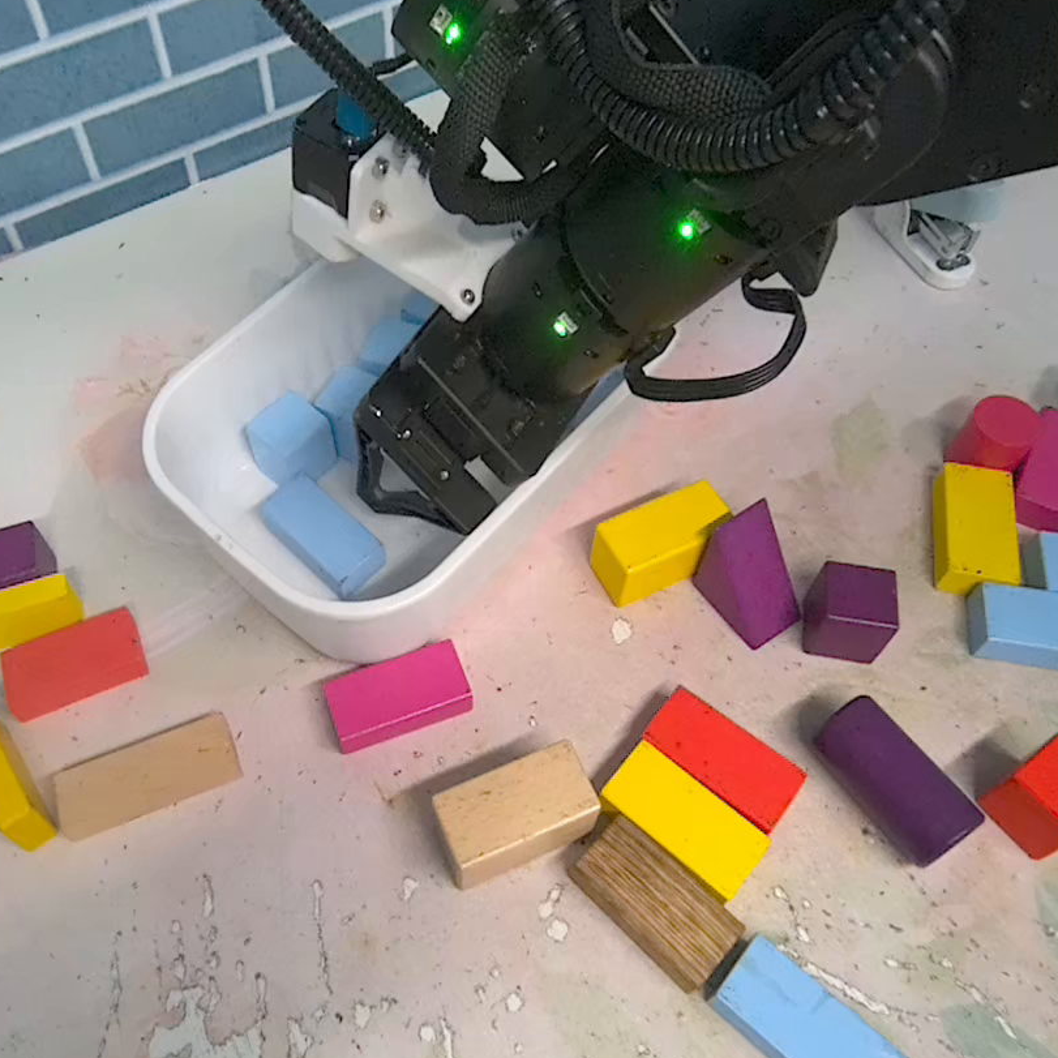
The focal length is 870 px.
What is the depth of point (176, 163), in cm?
58.1
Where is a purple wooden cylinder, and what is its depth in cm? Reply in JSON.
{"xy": [890, 774], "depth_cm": 33.3}
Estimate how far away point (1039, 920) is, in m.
0.332
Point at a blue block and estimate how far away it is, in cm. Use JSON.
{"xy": [1029, 626], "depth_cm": 37.1}
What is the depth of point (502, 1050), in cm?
32.0
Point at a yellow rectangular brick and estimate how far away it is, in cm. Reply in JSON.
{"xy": [646, 545], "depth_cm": 38.5}
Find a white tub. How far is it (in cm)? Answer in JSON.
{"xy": [316, 317], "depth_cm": 43.1}
